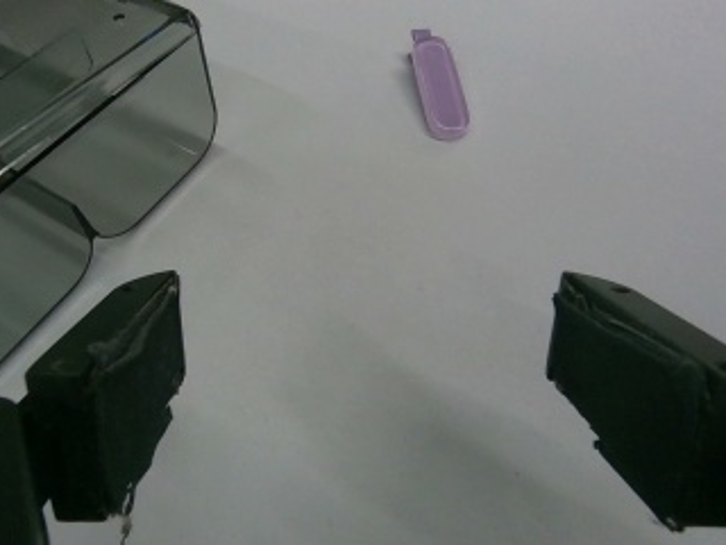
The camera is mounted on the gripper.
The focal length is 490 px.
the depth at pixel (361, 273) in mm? 154 mm
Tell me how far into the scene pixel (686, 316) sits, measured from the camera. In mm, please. 153 mm
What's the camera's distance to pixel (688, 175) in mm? 181 mm
